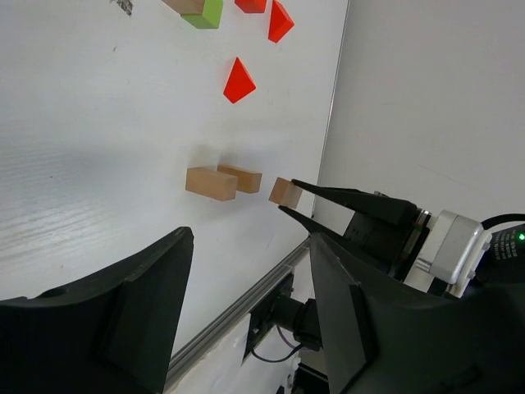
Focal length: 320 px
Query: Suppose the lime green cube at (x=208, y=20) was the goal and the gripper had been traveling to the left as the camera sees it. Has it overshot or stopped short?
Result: stopped short
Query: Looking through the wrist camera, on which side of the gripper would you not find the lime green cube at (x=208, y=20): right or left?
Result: right
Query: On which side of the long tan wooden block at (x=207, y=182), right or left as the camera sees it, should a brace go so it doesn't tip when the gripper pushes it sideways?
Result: left
